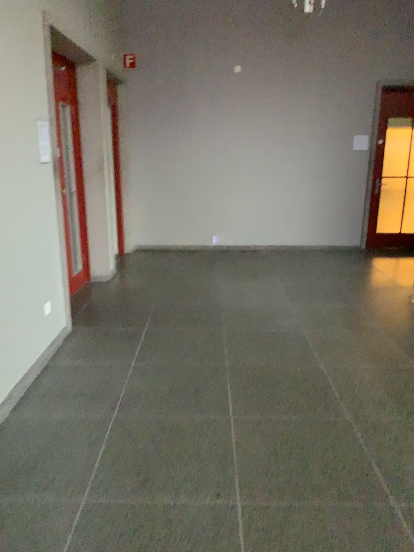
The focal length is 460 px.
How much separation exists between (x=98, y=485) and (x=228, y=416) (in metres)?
0.86

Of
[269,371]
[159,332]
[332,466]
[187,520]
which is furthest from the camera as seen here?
[159,332]

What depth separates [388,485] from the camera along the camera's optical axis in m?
2.16

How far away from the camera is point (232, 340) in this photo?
379cm

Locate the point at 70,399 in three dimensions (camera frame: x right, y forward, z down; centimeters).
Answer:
(-85, 287, 77)

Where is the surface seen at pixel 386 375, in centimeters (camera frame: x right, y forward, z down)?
(126, 322, 70)

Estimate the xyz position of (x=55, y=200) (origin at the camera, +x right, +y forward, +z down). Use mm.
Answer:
(-1207, 3635, -604)

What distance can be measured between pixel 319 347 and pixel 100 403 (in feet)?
5.86

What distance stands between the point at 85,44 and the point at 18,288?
2.77 metres

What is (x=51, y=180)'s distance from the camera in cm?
352

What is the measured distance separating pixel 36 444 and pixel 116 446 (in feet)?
1.40

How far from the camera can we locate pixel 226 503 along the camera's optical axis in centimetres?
204

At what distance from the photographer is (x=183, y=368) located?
330 cm

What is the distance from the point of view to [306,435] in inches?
99.5

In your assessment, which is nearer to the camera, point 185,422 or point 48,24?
point 185,422

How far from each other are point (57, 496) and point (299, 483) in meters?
1.11

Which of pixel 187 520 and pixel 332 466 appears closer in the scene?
pixel 187 520

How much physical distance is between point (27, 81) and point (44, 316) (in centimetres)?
163

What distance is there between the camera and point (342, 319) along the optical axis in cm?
432

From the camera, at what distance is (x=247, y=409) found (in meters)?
2.77

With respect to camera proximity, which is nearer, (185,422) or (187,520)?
(187,520)

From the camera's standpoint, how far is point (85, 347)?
3637mm

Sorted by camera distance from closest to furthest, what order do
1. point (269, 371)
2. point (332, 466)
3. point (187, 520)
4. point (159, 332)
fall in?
point (187, 520), point (332, 466), point (269, 371), point (159, 332)
